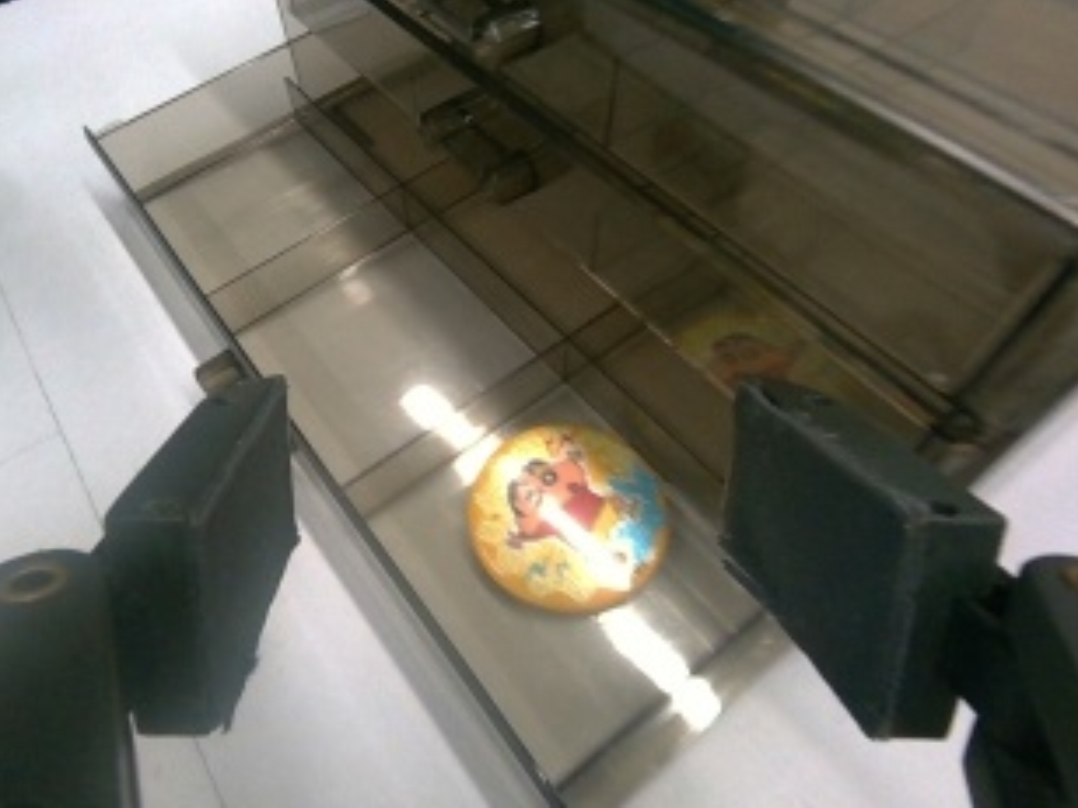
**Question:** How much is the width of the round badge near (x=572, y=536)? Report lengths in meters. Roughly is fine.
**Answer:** About 0.04 m across.

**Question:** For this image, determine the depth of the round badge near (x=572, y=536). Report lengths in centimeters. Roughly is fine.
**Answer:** Estimated at 17 cm.

